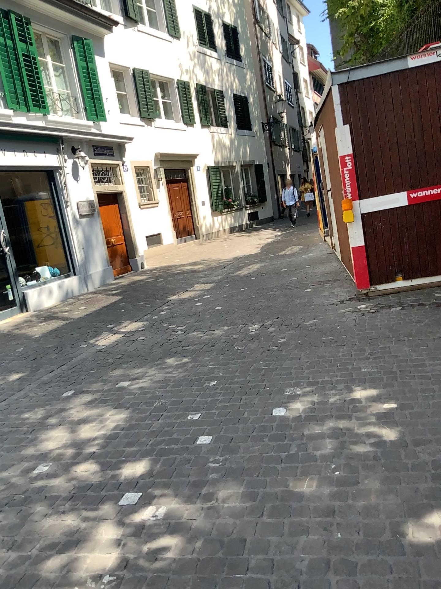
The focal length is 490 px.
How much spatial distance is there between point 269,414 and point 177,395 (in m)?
0.88

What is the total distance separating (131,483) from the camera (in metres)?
2.60

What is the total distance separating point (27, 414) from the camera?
388 cm

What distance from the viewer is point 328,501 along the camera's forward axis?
2.15 m

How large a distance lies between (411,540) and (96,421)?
2322 mm

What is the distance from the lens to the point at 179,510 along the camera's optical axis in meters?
2.30

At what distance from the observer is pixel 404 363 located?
3.45m

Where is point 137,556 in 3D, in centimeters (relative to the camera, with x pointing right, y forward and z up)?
(-35, 203, -109)

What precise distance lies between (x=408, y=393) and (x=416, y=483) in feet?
2.96

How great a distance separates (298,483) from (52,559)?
1.15 meters

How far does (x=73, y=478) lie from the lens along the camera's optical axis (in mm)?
2768

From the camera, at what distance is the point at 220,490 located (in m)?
2.39

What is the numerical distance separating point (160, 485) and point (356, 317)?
115 inches

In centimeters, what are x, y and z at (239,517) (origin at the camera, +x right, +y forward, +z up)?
(8, 217, -100)

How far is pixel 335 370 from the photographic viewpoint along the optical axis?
3598 millimetres

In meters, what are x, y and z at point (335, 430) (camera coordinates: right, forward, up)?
(0.64, 2.74, -0.77)

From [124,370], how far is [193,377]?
831 mm

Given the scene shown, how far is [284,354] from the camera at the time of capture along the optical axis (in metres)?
4.18
